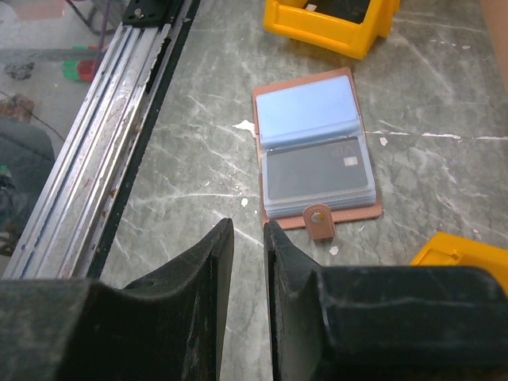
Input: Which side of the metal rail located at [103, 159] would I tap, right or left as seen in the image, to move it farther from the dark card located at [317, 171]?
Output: Right
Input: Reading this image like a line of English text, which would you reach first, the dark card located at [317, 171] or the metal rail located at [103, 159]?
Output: The metal rail
